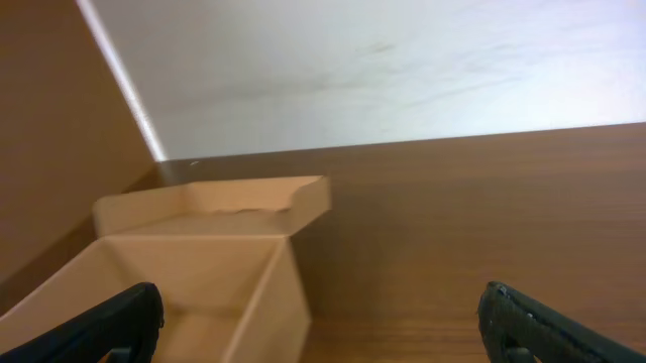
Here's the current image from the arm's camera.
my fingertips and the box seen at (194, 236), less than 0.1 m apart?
no
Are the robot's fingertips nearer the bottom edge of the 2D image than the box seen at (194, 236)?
yes
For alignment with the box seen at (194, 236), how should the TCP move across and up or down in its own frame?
left by 0.115 m, down by 0.099 m
